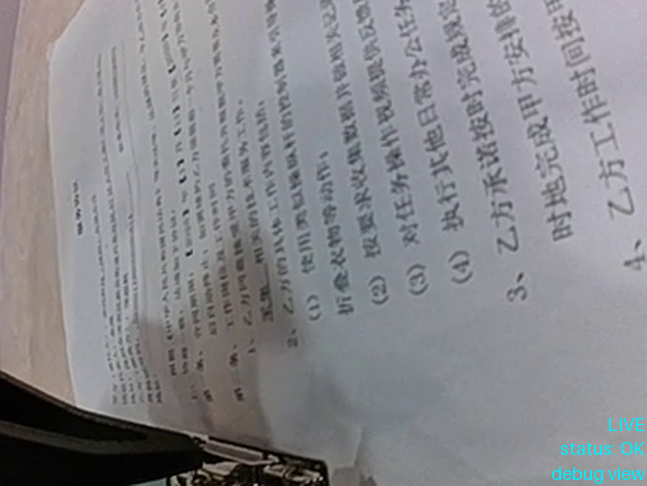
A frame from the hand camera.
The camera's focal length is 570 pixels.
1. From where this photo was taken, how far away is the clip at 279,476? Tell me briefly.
124 mm.
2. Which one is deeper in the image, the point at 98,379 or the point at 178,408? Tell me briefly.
The point at 98,379, I'd say.
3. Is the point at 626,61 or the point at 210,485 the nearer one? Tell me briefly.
The nearer one is the point at 626,61.
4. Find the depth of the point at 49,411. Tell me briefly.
139 mm from the camera.
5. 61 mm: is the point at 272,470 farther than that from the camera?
Yes.
